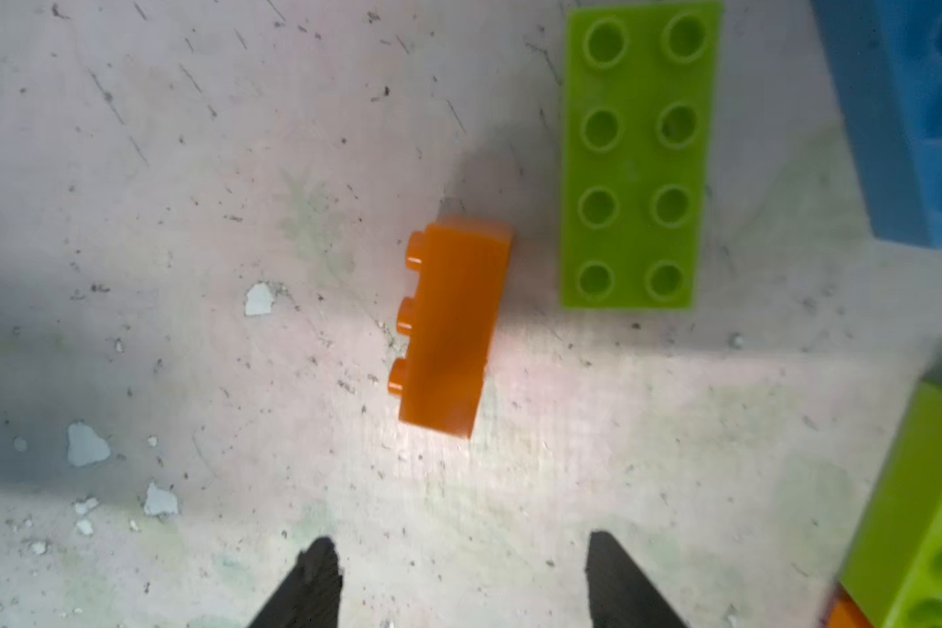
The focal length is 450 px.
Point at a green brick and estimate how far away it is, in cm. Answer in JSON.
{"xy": [638, 52], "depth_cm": 9.9}
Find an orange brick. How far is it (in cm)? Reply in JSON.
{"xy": [466, 259], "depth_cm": 11.2}
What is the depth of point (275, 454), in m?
0.167
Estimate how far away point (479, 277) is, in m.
0.112
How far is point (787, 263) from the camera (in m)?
0.122
